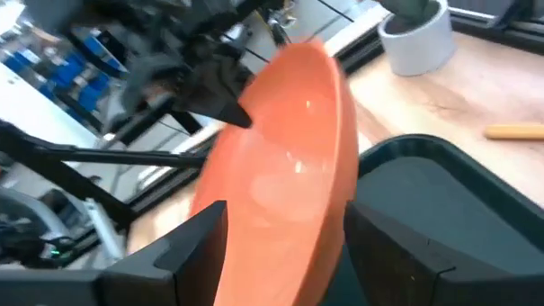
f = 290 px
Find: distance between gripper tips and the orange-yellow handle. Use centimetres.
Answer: 35.8 centimetres.
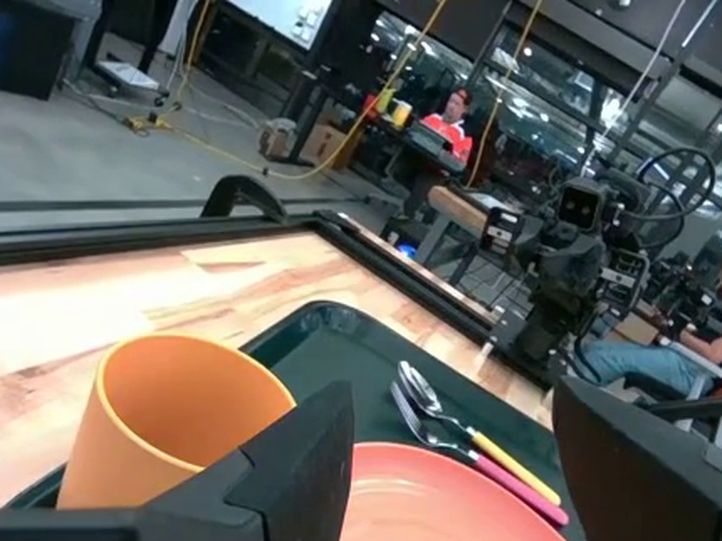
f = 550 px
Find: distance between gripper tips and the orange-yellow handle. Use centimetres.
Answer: 42.6 centimetres.
